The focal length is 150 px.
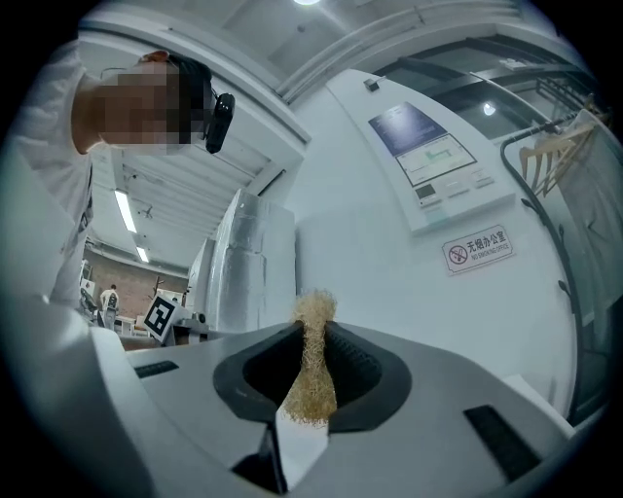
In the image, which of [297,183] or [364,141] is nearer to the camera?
[364,141]

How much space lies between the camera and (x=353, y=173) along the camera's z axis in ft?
2.57

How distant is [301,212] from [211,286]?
2.300 ft

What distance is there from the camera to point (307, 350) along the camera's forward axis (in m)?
0.10

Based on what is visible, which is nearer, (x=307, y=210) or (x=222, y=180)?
(x=307, y=210)

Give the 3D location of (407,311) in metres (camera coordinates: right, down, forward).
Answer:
(0.321, 0.218, 0.438)

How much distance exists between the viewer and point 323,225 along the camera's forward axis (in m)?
0.82

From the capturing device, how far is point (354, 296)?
1.910 ft

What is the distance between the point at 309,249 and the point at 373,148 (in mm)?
690

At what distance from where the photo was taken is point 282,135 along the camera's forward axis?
3.507 ft

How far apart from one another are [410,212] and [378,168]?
1.137 feet

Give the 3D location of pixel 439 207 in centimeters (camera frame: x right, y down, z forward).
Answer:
(44.0, -14.6, 41.7)

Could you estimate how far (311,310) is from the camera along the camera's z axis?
0.11m

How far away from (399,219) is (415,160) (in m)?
0.29

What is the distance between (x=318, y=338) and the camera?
96 mm

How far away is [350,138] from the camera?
2.941 feet

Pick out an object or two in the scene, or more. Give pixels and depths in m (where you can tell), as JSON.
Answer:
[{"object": "no-smoking sign", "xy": [478, 250]}, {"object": "scrubber", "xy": [312, 366], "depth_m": 0.095}]

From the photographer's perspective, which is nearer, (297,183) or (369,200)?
(369,200)
